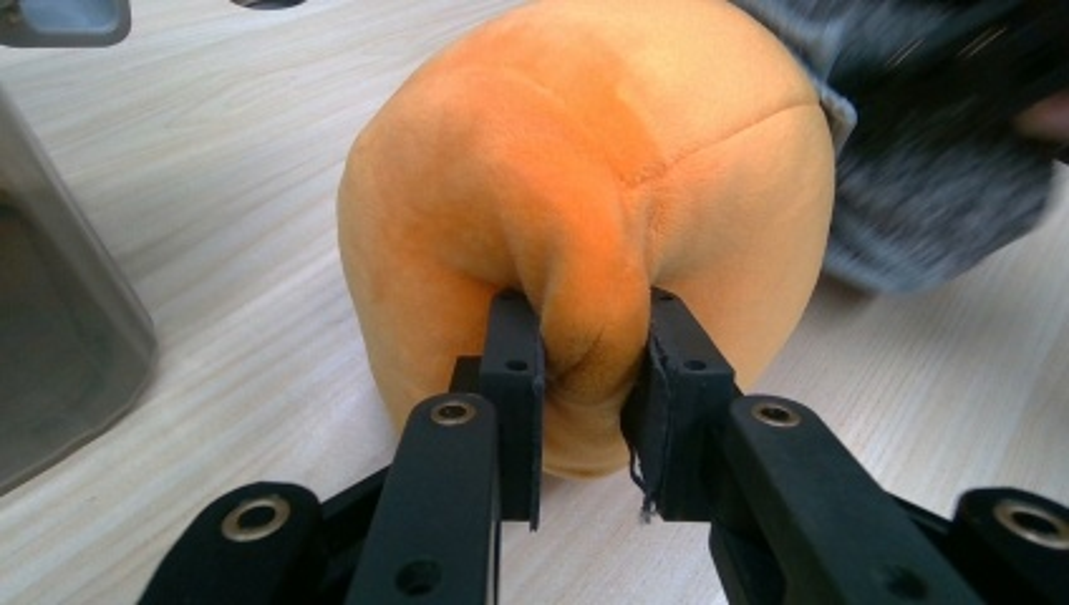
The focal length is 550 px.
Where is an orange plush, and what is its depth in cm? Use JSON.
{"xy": [591, 160], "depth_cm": 8.5}
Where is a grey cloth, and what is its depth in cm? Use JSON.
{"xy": [941, 177], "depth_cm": 16.1}
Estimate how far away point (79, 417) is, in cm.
15.0
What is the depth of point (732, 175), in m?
0.091
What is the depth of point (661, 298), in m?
0.098
